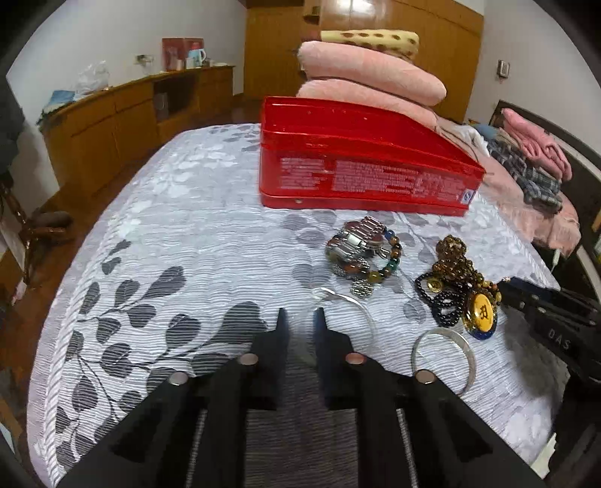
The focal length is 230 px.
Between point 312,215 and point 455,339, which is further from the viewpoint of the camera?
point 312,215

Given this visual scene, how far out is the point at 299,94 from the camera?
0.823 meters

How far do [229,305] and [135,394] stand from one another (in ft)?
0.254

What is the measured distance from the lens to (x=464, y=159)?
21.8 centimetres

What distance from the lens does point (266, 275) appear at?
14.6 cm

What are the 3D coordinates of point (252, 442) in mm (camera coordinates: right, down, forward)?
(-21, 83, 77)

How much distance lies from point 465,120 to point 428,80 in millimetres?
2714

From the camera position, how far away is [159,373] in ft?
0.302

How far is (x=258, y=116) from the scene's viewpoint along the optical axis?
2213 mm

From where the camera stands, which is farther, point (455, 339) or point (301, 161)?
point (301, 161)

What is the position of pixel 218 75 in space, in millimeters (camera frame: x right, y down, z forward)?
(-865, -1912, 1769)

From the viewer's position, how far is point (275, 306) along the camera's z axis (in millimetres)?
131

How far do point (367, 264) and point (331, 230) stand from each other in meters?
0.048

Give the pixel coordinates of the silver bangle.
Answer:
(351, 304)

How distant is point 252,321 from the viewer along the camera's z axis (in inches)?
4.80

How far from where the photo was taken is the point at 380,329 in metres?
0.125

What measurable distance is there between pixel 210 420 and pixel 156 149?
1.942m

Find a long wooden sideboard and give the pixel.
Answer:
(124, 112)
